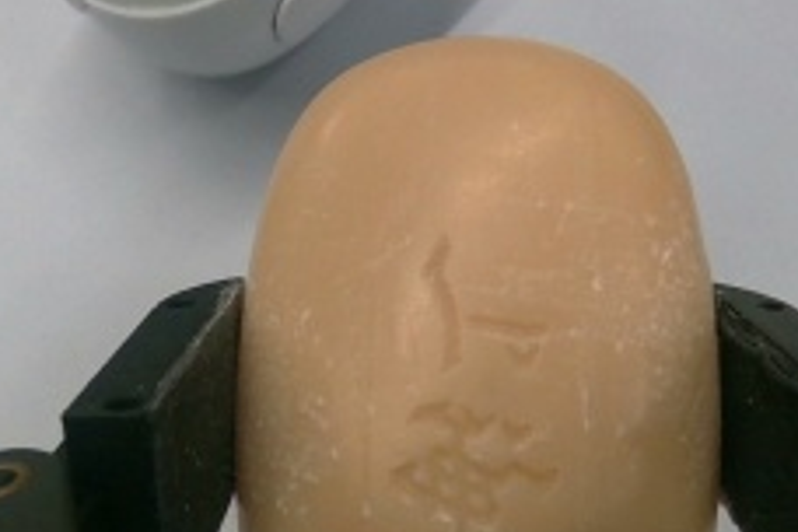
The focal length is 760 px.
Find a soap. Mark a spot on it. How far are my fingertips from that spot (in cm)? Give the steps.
Where the fingertips would meet: at (453, 321), depth ≈ 10.8 cm
Soap: at (477, 470), depth ≈ 8.0 cm
Forward = object depth - fingertip depth = 8.0 - 10.8 = -2.8 cm
Right of the fingertips ≈ 0.1 cm
Down from the fingertips ≈ 1.7 cm
Total distance = √(forward² + right² + down²) = √((-2.8)² + 0.1² + 1.7²) = 3.3 cm
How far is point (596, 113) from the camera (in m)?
0.10
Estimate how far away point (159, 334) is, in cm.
8.8
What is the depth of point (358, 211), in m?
0.09
